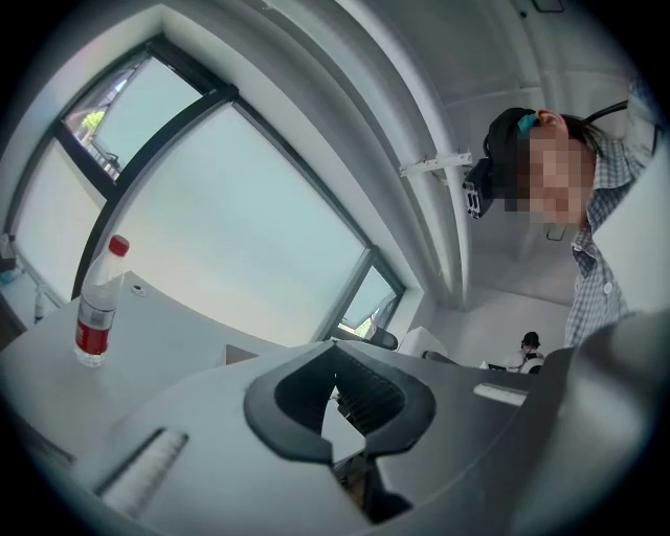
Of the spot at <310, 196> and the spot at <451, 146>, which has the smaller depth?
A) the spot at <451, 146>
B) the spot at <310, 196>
A
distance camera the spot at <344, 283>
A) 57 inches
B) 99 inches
A
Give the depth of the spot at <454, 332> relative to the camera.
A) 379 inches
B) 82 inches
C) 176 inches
B
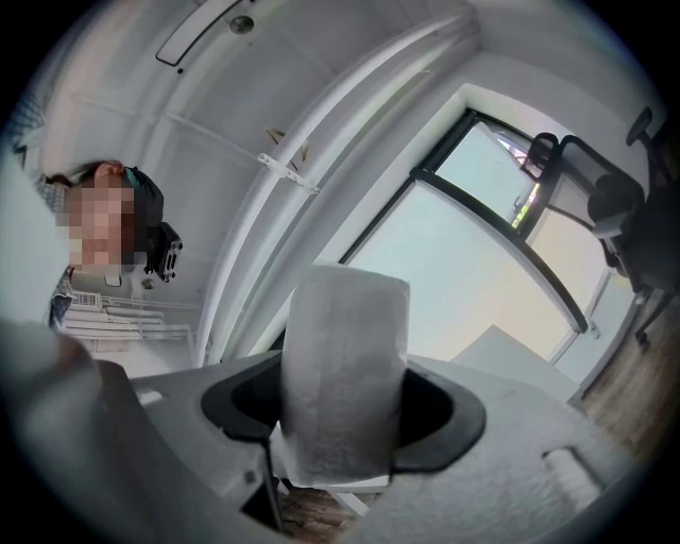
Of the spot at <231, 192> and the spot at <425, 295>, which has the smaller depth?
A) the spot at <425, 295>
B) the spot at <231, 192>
A
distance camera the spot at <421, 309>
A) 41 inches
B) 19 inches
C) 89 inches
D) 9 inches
A
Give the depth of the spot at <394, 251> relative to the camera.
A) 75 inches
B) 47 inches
B
